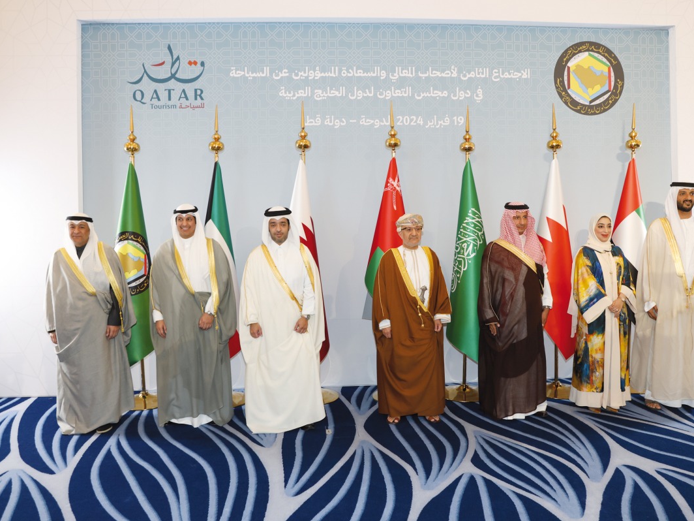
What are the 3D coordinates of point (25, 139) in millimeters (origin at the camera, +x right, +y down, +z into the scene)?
(-2679, -1007, 4152)

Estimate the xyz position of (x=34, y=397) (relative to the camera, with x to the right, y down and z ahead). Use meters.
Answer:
(-2.64, 1.16, 4.22)

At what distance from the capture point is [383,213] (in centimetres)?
406

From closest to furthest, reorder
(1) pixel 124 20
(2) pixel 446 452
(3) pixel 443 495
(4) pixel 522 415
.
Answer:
1. (3) pixel 443 495
2. (2) pixel 446 452
3. (4) pixel 522 415
4. (1) pixel 124 20

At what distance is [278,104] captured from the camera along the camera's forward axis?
14.4 ft

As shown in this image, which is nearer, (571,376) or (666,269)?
(666,269)

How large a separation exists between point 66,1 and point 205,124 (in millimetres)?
1492

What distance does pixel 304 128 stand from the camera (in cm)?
432

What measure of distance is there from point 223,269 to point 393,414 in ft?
5.16

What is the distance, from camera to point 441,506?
2.45 m

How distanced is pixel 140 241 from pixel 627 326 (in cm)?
372

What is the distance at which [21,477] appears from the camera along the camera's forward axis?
2.79 metres

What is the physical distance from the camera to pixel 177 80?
4.32 meters

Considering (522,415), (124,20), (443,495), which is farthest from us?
(124,20)

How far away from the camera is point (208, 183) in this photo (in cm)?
436

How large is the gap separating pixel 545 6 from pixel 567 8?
0.20m

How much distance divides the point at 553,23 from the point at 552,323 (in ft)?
8.57

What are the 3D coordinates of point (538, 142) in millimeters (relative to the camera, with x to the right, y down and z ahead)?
(1710, -1052, 4469)

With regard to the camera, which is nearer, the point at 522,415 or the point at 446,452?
the point at 446,452

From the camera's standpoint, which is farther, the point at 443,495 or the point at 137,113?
the point at 137,113

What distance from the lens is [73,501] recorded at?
8.31 feet

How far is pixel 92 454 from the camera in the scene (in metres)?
3.07

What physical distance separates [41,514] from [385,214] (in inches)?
114
